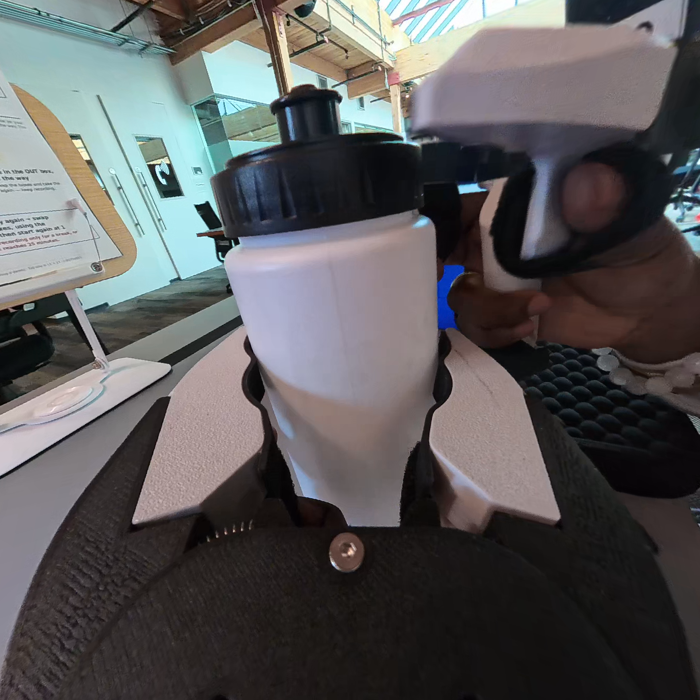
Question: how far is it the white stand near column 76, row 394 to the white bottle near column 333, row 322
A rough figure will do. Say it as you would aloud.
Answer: fifty centimetres

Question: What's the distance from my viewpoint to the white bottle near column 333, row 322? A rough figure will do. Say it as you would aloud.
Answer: eight centimetres

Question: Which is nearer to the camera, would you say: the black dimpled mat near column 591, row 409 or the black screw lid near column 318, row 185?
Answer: the black screw lid

